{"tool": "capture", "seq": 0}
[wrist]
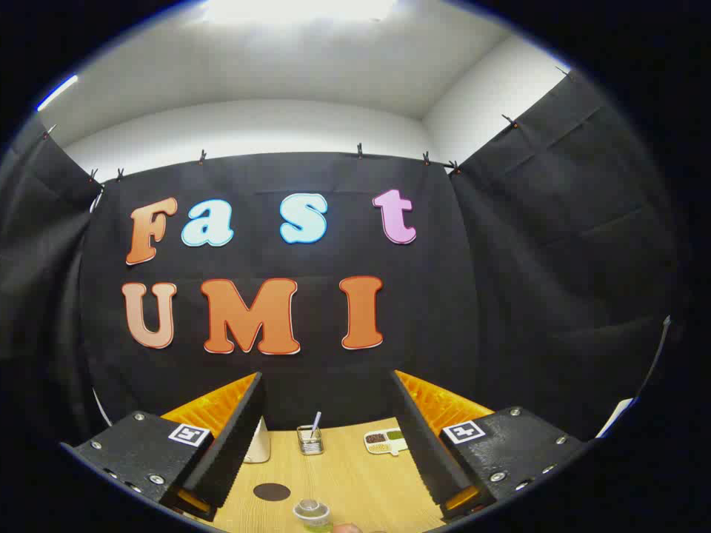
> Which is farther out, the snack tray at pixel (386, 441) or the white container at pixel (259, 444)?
snack tray
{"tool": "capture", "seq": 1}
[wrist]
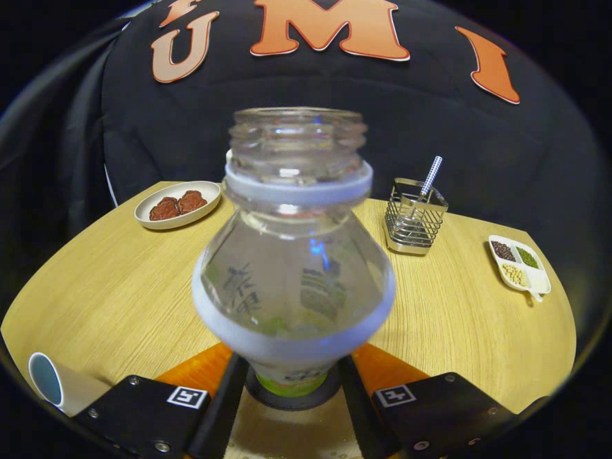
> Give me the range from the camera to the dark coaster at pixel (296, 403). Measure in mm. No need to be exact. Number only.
129
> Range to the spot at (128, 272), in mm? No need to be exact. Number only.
273
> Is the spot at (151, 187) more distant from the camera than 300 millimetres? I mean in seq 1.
yep
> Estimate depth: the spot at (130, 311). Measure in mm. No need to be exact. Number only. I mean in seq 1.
215
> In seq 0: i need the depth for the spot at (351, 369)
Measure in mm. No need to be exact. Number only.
779
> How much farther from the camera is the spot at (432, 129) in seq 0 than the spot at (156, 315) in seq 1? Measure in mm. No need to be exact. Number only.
1369
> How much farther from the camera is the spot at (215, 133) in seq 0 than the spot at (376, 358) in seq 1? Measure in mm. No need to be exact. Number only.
1054
